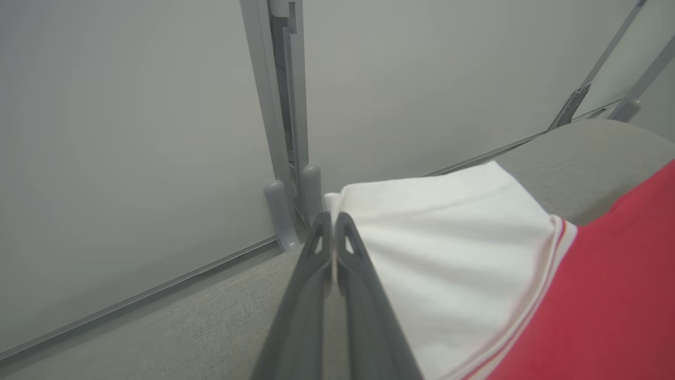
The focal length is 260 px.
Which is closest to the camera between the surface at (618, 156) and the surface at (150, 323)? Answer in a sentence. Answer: Comparing how far the surface at (618, 156) and the surface at (150, 323) are from the camera, the nearer is the surface at (150, 323).
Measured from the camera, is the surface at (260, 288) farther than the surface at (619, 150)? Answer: nope
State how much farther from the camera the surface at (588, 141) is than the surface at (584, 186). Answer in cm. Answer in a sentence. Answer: The depth gap between the surface at (584, 186) and the farther surface at (588, 141) is 9.4 cm.
